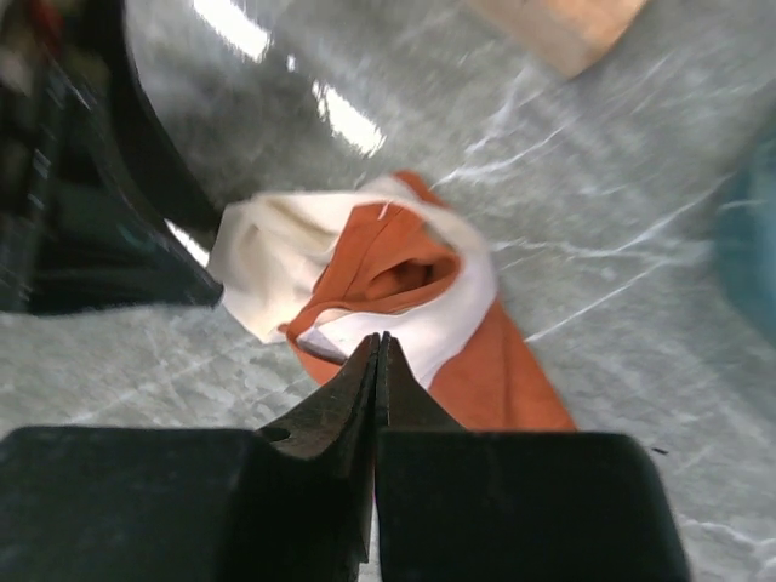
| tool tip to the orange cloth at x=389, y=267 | 2.1 in. |
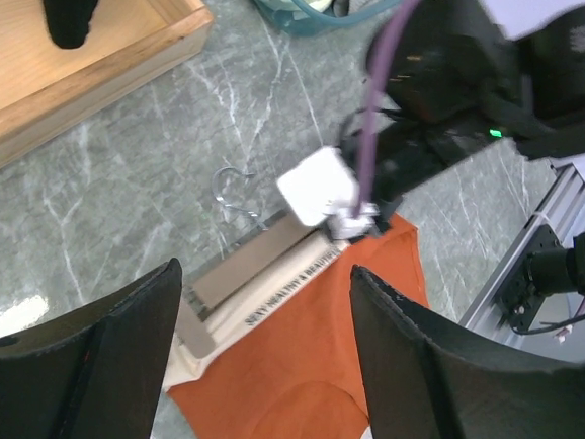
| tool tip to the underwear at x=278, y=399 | 10.6 in. |
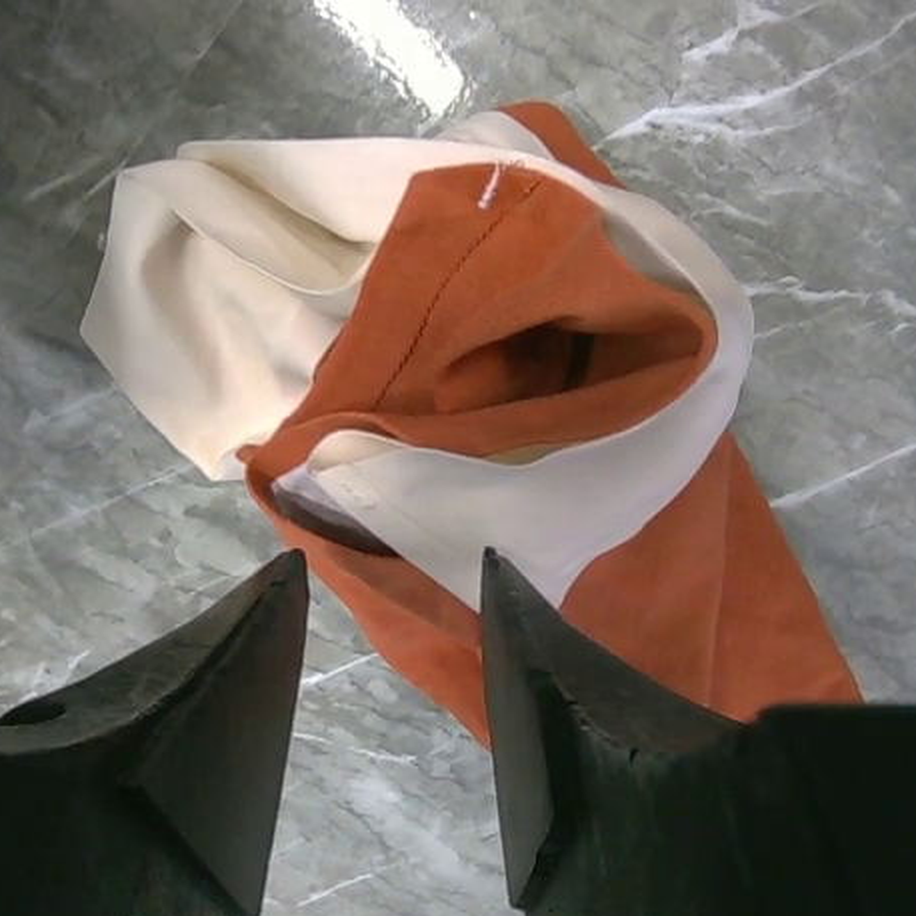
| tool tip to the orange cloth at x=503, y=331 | 2.2 in. |
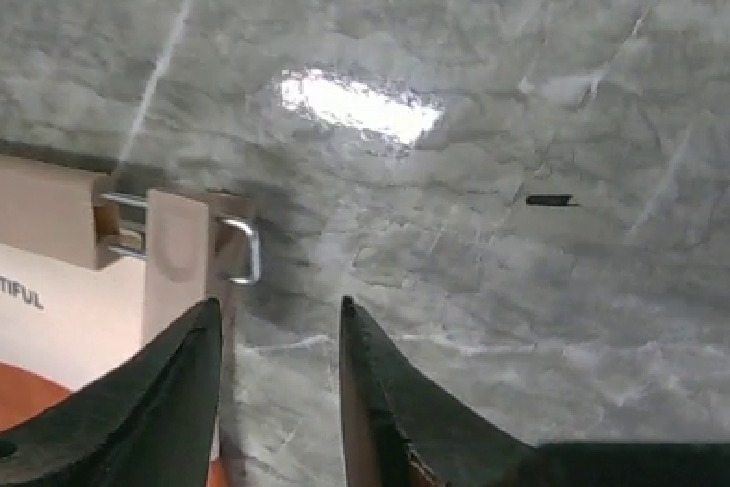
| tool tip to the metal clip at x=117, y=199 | 3.1 in. |
